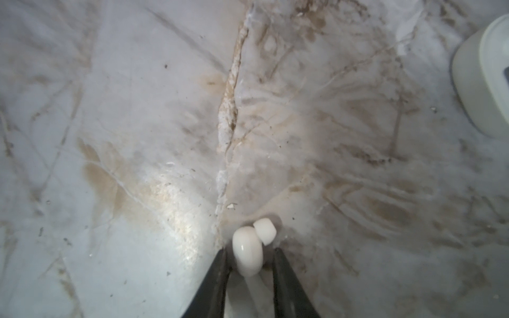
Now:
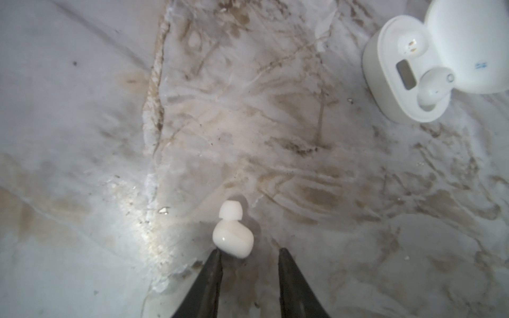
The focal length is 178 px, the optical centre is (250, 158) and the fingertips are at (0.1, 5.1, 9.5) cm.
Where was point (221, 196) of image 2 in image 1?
[286, 199]
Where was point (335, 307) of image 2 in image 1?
out of view
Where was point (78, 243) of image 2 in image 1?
[157, 226]
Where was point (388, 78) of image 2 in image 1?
[492, 86]
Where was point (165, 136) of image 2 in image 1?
[237, 136]
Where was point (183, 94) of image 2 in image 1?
[256, 96]
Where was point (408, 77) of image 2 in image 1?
out of view
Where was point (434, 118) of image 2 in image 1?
out of view
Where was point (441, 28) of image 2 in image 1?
out of view
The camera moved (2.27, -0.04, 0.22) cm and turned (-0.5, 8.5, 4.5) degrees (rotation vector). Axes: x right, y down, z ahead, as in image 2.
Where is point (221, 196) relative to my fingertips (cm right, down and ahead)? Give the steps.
Same point in image 1: (286, 199)
Lens distortion: small
Corrected for the turn = (286, 199) rotated by (0.5, -8.5, -4.5) degrees = (262, 195)
Disparity in x = 262 − 221 = 41 px
Pixels from centre = 262 − 250 = 12 px
Depth = (focal length × move right − pixels from centre × move ahead) ÷ disparity = (178 × 2.27 − 12 × 0.22) ÷ 41 = (404.06 − 2.64) ÷ 41 = 401.42 ÷ 41 = 9.8 cm
Right of the camera = (x − centre x) × depth ÷ focal length = (221 − 250) × 9.8 ÷ 178 = -1.6 cm
Down from the camera = (y − centre y) × depth ÷ focal length = (196 − 158) × 9.8 ÷ 178 = 2.1 cm
From the fingertips = (right, down, depth) − fingertips = (-1.6, 2.1, 9.8) − (0.1, 5.1, 9.5) = (-1.7, -3.0, 0.3) cm
Between the fingers? no
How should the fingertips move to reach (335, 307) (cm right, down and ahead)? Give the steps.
Same point in image 1: out of view, so can't triangulate
Depth by eye ≈ 10.7 cm
Right of the camera ≈ 5.1 cm
Down from the camera ≈ 8.4 cm
From the fingertips = (right, down, depth) − fingertips = (5.1, 8.4, 10.7) − (0.1, 5.1, 9.5) = (5.0, 3.3, 1.2) cm
Between the fingers? no
